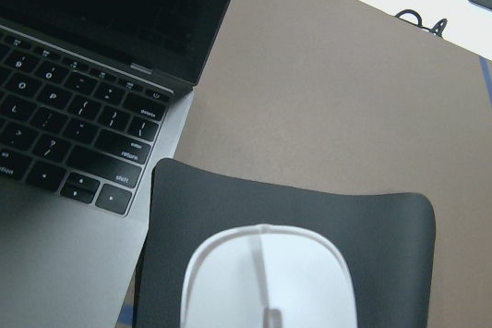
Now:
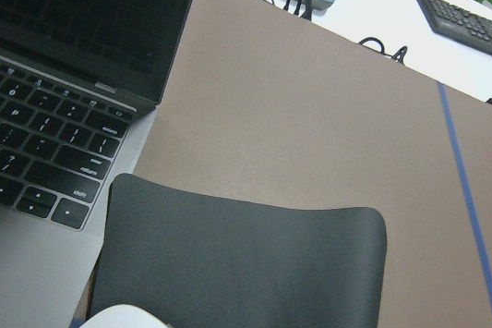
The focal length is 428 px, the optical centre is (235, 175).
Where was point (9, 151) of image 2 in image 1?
[50, 136]
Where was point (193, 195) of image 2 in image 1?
[234, 179]
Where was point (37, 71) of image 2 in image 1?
[72, 53]
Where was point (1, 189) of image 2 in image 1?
[44, 175]
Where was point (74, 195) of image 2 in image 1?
[116, 180]
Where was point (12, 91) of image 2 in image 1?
[48, 74]
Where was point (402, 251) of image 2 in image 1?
[449, 236]
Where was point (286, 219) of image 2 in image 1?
[330, 203]
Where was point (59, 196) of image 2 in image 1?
[102, 181]
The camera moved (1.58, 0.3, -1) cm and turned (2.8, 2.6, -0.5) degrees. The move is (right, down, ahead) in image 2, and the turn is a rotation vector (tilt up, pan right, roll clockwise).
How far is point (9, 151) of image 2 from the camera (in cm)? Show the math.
Same point in image 1: (50, 136)
Lens distortion: small
Corrected for the turn = (50, 136) rotated by (-2.8, -2.6, 0.5) degrees = (27, 155)
Shift in x = 27 - 9 = 18 px
Pixels from centre = 27 - 235 = -208 px
Depth = (focal length * move right - pixels from centre * move ahead) / shift = (428 * 1.58 - (-208) * (-1)) / 18 = (676.24 - 208) / 18 = 468.24 / 18 = 26.0 cm
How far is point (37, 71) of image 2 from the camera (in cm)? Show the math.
Same point in image 1: (72, 53)
Lens distortion: small
Corrected for the turn = (72, 53) rotated by (-2.8, -2.6, 0.5) degrees = (53, 72)
Shift in x = 53 - 37 = 16 px
Pixels from centre = 53 - 235 = -182 px
Depth = (focal length * move right - pixels from centre * move ahead) / shift = (428 * 1.58 - (-182) * (-1)) / 16 = (676.24 - 182) / 16 = 494.24 / 16 = 30.9 cm
